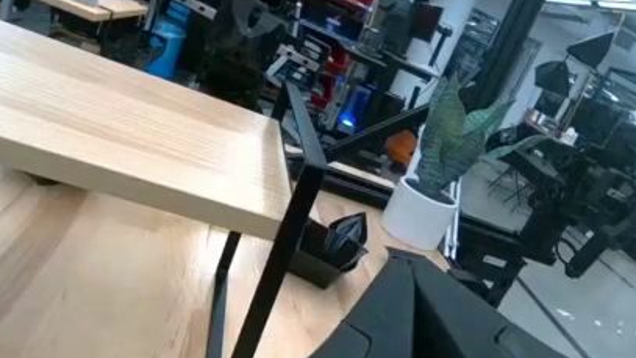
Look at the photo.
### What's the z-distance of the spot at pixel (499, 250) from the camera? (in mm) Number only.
863

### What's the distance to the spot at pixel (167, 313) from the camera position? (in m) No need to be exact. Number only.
0.39

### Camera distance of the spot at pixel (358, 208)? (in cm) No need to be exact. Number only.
77

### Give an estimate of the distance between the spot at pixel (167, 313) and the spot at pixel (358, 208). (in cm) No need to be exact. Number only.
43

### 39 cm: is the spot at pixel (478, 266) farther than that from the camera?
yes

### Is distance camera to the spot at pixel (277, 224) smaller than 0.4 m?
yes

